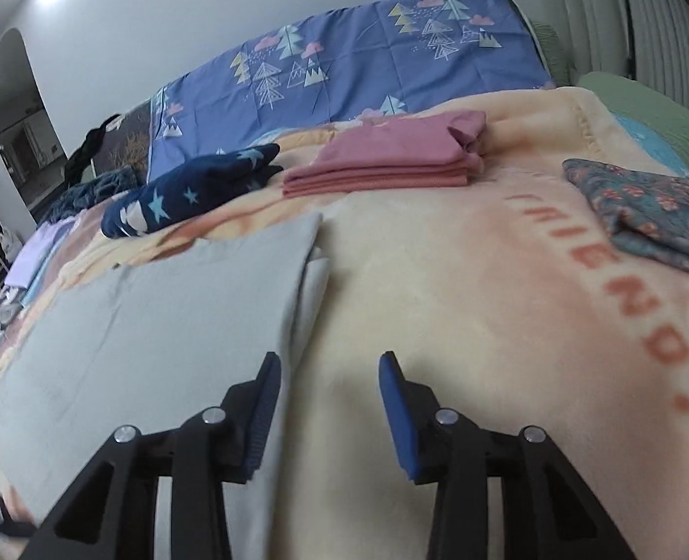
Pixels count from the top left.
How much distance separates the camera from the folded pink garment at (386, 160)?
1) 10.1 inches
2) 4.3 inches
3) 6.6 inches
1
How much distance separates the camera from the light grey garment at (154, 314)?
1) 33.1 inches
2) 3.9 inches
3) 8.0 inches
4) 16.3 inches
3
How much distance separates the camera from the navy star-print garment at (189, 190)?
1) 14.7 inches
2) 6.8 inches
1
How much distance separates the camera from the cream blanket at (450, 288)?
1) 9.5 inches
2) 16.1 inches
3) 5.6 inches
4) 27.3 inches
3
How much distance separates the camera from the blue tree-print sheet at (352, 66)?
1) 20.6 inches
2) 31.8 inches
2
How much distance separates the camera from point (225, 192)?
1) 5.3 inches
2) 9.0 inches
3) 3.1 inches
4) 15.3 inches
4
